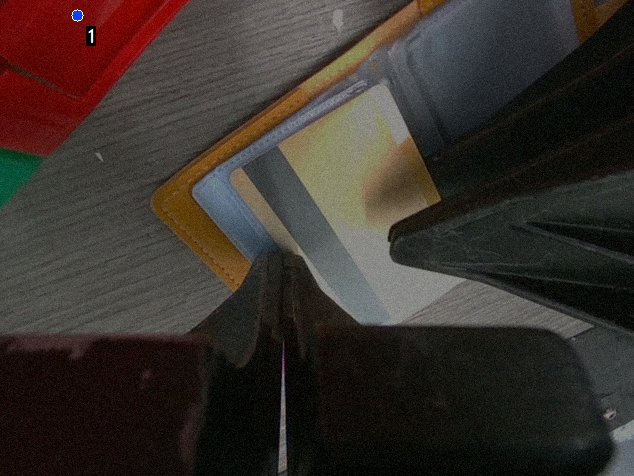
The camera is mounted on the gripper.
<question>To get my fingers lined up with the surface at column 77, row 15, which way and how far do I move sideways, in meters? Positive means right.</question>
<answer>-0.033</answer>
